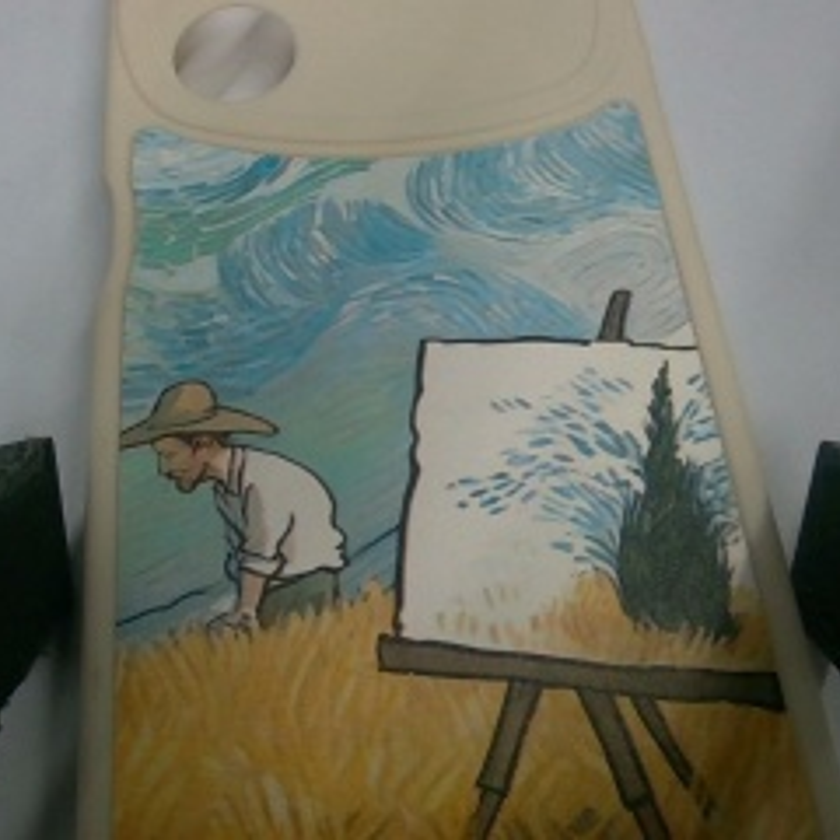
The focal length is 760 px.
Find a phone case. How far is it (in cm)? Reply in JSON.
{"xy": [439, 635], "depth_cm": 8.3}
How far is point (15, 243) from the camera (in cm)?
11.5
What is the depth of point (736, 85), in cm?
12.6
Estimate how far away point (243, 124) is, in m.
0.110
